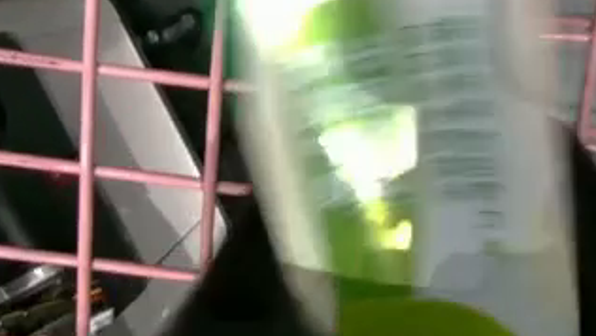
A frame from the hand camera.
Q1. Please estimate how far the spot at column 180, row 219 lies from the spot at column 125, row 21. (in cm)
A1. About 18.0 centimetres.

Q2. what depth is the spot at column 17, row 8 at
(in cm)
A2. The camera is 57.6 centimetres from the spot at column 17, row 8.

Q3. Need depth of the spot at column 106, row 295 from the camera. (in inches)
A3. 23.8 inches from the camera.

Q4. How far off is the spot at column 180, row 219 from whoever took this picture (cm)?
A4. That's 56.4 centimetres.

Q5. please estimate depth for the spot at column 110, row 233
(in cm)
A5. Depth: 59.0 centimetres.

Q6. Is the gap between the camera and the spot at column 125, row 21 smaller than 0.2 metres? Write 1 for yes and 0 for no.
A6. 0

